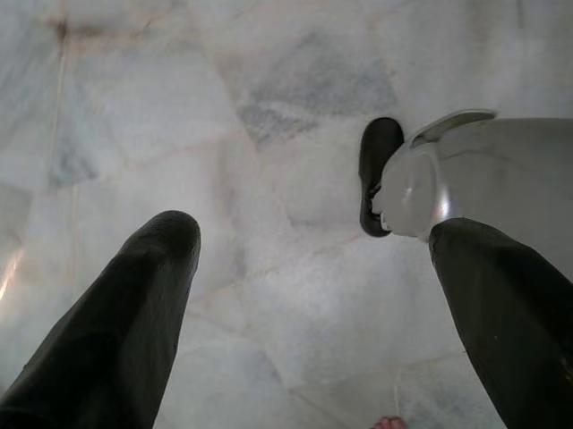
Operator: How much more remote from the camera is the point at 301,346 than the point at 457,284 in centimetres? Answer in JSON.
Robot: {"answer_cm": 59}
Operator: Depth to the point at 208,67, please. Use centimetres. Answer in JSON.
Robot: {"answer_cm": 60}
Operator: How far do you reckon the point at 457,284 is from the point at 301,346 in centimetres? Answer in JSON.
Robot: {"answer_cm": 63}
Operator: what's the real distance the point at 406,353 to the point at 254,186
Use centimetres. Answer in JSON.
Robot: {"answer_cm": 40}
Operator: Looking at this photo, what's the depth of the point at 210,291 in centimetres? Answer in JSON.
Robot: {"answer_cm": 68}
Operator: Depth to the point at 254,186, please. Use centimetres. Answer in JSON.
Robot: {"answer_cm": 63}
